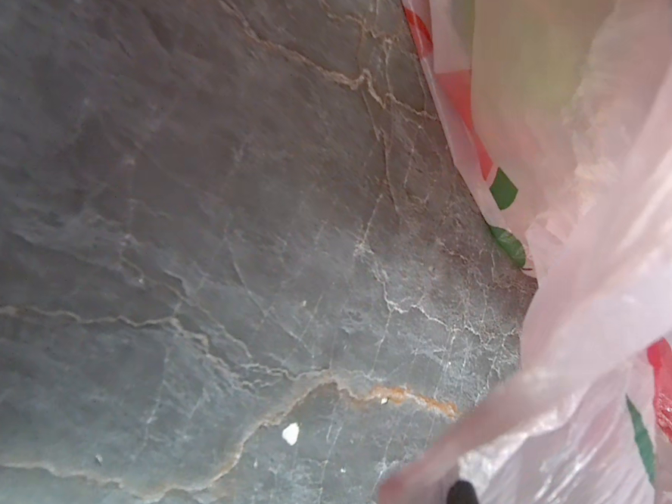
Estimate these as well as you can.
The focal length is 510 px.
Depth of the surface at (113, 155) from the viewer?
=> 5.3in
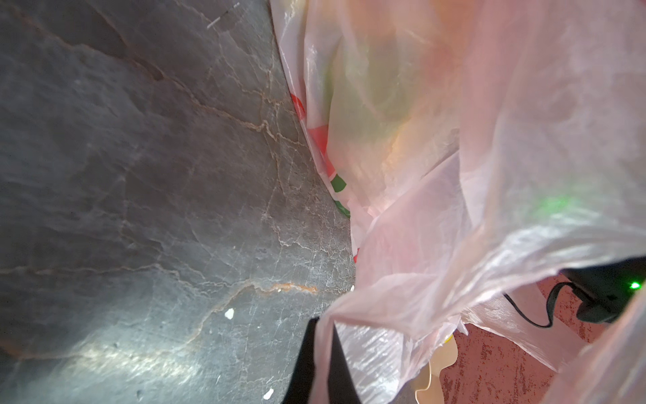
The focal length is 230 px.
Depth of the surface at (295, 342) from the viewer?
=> 7.3in
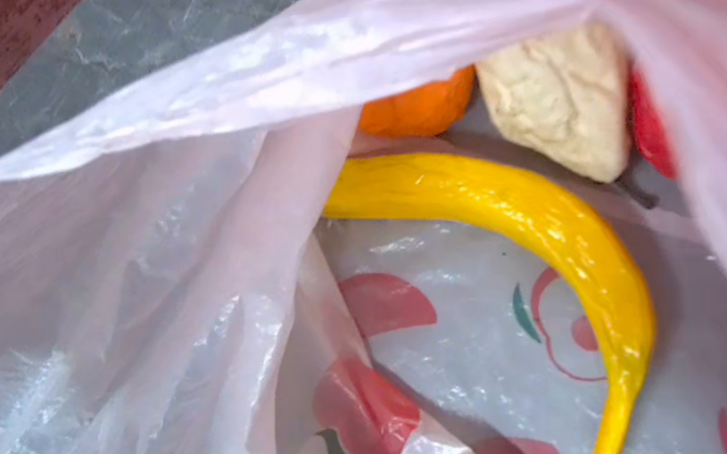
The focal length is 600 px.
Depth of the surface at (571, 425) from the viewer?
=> 9.4in
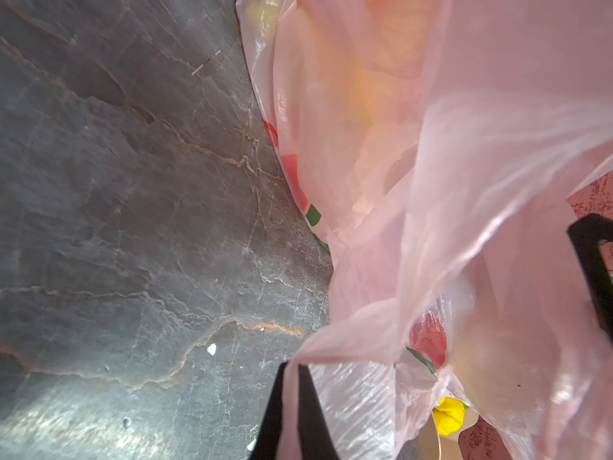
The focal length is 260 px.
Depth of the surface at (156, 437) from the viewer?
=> 5.1in
